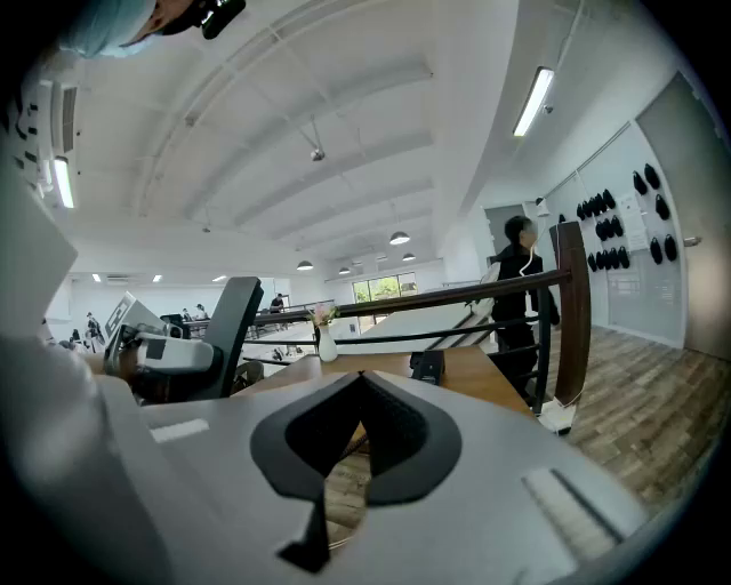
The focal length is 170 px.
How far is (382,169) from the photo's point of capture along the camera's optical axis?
3638mm

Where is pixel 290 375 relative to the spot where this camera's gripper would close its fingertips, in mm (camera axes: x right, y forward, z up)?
(-410, 789, -445)

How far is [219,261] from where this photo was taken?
440.6 cm

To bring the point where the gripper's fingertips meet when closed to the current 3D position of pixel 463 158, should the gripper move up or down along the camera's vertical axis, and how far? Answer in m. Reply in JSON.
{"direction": "up", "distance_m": 1.788}

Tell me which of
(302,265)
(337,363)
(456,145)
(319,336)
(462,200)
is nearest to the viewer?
(337,363)

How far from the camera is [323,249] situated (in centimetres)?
658.6

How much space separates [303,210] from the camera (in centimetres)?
480.9

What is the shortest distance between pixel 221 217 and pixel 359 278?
16.595ft

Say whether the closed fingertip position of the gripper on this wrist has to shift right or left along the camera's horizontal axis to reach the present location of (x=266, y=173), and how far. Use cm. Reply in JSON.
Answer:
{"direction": "left", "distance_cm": 213.1}

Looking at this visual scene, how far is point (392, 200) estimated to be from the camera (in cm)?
478.7

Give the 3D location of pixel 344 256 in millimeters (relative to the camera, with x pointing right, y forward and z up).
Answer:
(-750, 6835, 1299)

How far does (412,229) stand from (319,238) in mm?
3502

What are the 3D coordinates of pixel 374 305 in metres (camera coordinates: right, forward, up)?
(0.068, 1.074, -0.105)

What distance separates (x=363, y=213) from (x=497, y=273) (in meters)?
4.79

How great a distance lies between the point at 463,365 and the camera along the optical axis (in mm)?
674

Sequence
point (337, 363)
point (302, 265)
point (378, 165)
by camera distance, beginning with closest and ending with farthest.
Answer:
point (337, 363), point (378, 165), point (302, 265)

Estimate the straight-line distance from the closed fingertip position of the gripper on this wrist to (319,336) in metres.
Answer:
1.19

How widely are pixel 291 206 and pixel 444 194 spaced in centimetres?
403.0

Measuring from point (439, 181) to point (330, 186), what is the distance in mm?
2663

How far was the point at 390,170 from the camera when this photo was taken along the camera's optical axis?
369.7 cm

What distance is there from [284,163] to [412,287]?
17.116ft

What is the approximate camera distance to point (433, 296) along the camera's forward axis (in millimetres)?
955

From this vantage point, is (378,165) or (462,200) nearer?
(462,200)

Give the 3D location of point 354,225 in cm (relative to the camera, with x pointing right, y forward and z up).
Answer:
(-29.7, 588.1, 222.7)

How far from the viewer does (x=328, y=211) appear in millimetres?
5045

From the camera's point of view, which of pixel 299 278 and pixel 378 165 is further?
pixel 299 278

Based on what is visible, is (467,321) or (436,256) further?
(436,256)
